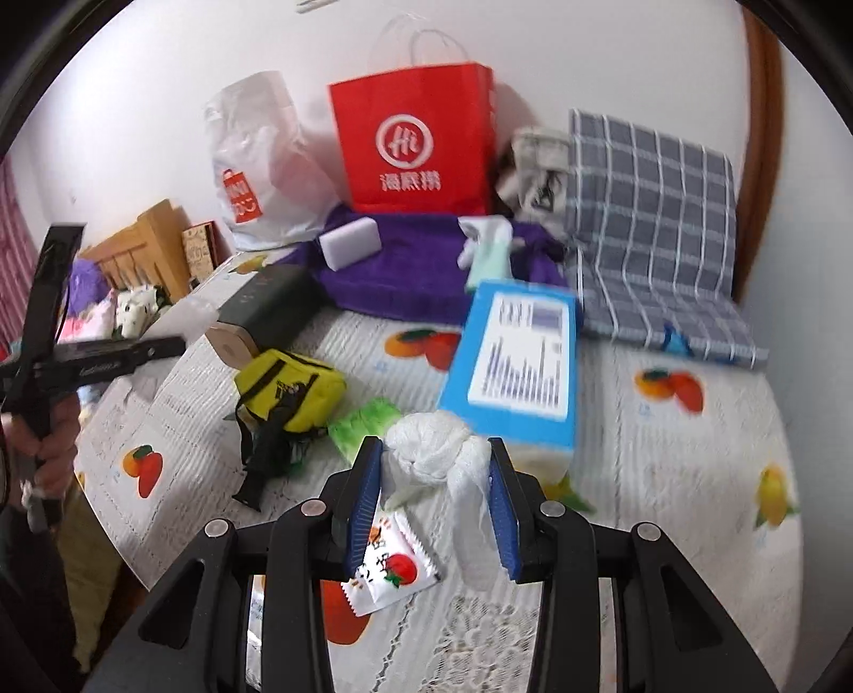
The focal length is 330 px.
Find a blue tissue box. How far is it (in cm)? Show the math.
Location: (517, 357)
Endpoints: (456, 353), (576, 393)
Apparent span = √((576 − 456)² + (393 − 353)²) = 126 px
Physical span ≈ 8.7 cm
Depth = focal length × physical span ÷ apparent span = 330 × 8.7 ÷ 126 = 22.8 cm
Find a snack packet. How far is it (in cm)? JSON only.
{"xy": [392, 571], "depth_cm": 18.1}
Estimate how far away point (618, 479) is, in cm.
20.8
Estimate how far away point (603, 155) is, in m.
0.299
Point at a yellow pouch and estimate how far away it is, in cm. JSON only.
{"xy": [290, 388], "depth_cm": 27.0}
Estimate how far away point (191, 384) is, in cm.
31.5
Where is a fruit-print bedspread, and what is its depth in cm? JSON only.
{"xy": [693, 480], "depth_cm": 19.3}
